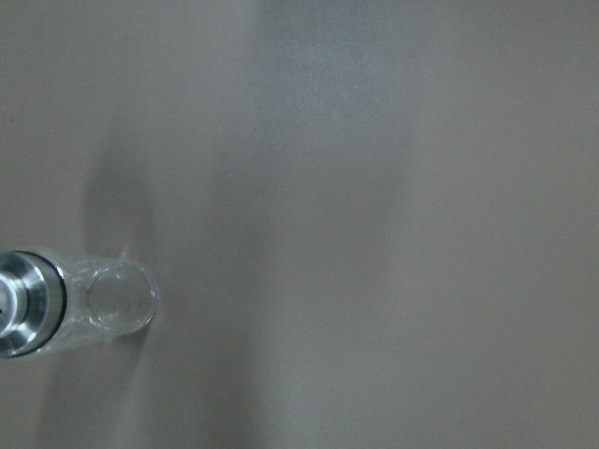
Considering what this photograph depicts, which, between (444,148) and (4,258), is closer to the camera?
(4,258)

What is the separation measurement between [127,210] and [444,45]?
32.4 cm

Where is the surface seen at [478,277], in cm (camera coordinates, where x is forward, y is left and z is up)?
(38.3, -15.8, -4.8)

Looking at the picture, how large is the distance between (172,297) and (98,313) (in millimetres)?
115

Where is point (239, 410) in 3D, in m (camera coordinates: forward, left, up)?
(0.363, 0.052, -0.157)

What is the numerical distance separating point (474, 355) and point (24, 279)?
34.2 centimetres

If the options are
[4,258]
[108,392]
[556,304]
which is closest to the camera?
[4,258]

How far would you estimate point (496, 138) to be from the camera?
0.396 metres

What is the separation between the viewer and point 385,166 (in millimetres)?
389

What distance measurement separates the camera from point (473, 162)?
393 mm

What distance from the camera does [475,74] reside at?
0.402 metres

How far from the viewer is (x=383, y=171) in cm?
38.9

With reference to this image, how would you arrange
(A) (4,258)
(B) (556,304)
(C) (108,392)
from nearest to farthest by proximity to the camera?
(A) (4,258)
(C) (108,392)
(B) (556,304)

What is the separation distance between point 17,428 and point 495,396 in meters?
0.403

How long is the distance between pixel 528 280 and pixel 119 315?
33.7 cm

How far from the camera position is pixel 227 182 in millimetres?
382

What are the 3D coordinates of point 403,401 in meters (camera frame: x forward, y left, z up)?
(0.370, -0.088, -0.153)

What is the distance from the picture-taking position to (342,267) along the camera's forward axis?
0.379 metres

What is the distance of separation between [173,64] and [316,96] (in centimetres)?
13.2

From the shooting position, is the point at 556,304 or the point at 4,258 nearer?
the point at 4,258

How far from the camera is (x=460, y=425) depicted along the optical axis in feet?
1.213

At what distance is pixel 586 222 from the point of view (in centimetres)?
39.2

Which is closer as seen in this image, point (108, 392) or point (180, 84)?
point (108, 392)
